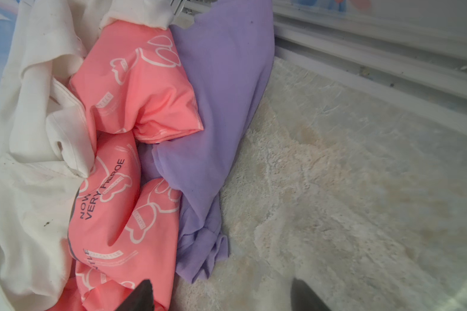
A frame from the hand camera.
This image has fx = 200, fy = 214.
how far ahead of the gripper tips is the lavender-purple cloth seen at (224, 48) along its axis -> Roughly 17.3 cm.
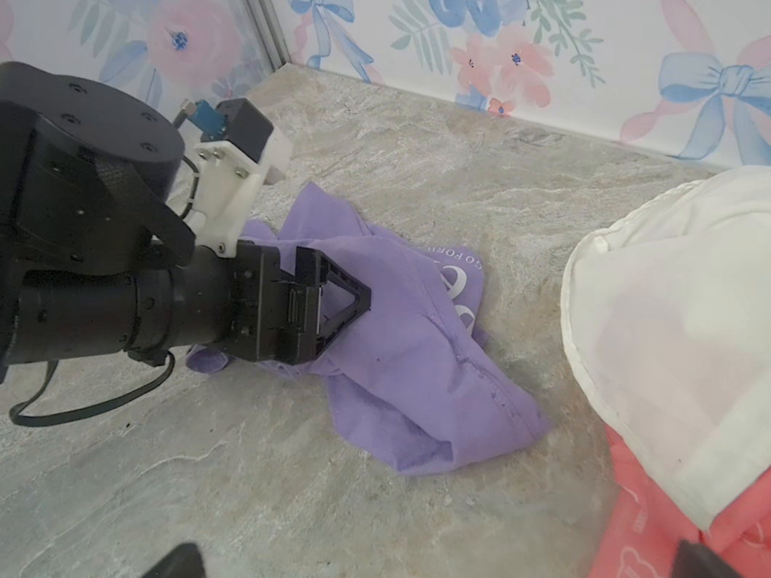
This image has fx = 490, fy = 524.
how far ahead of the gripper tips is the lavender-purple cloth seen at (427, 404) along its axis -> Roughly 20.6 cm.
